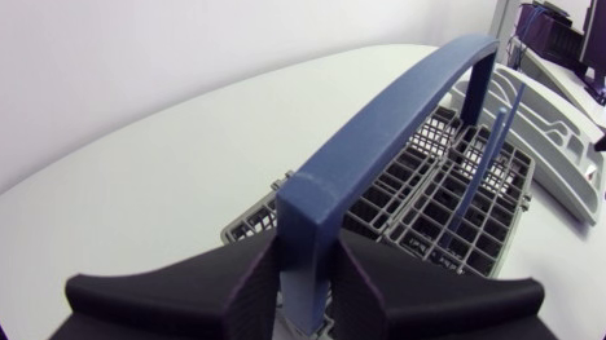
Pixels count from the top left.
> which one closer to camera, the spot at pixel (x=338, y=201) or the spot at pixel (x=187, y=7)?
spot at pixel (x=338, y=201)
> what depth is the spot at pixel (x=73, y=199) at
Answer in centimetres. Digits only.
31.8
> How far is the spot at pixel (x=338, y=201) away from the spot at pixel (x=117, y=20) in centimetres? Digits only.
45.0
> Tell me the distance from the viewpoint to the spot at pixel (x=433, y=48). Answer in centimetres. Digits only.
73.8
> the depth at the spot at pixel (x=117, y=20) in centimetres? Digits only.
33.3
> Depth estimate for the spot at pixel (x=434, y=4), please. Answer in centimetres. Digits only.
78.8
